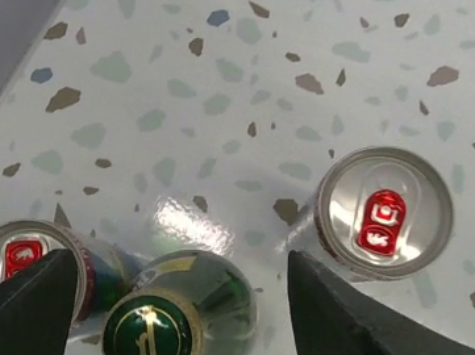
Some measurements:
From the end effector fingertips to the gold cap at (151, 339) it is 0.9 inches.
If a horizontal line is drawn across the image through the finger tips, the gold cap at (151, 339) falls below it.
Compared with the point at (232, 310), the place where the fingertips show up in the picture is higher.
